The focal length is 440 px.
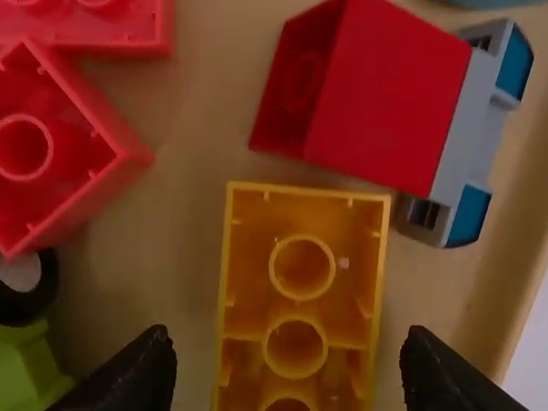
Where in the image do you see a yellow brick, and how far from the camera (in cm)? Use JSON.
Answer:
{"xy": [302, 306], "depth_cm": 9.0}

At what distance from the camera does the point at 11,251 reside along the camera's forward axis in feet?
0.28

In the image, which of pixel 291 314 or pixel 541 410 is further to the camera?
pixel 541 410

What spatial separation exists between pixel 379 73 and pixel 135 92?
0.06 metres

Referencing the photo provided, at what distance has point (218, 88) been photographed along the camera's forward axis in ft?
0.35

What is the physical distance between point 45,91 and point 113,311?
0.06m

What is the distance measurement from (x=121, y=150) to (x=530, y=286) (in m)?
0.09

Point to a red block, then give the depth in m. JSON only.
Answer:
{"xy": [386, 101], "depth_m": 0.080}

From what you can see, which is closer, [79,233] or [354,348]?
[354,348]

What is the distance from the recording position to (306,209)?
92 millimetres

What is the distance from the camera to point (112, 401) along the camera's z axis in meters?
0.07

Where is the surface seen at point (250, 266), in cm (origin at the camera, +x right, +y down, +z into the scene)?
(-0.5, 1.3, 9.4)

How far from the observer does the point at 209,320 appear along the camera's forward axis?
4.35 inches

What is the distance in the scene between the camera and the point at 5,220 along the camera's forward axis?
0.293ft

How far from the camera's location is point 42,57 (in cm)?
8.5

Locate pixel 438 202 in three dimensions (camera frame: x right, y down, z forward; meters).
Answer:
(0.034, -0.001, 0.088)

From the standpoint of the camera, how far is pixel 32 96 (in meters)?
0.10

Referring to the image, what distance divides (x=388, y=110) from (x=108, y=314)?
8.4 cm

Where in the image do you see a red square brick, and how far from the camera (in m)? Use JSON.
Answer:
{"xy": [26, 150], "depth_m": 0.093}
